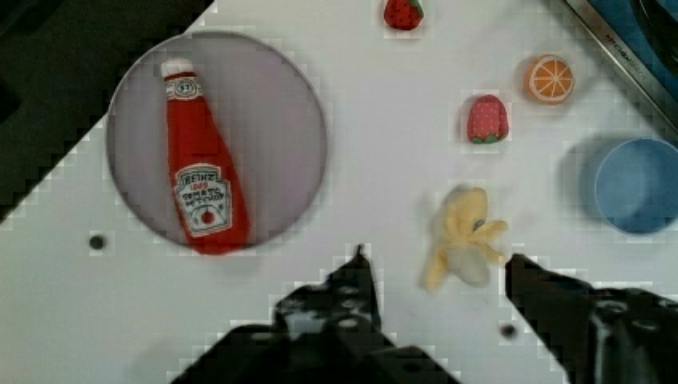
The spot at pixel column 350, row 119 is at a depth of 58.6 cm.
The depth at the spot at pixel column 645, row 218 is 56.9 cm.
The camera is separated from the spot at pixel column 195, row 221 by 52.9 cm.
The range from the camera to the spot at pixel column 432, row 196 is 58.3 cm.
In this image, the depth of the spot at pixel column 327, row 156 is roughly 58.2 cm.
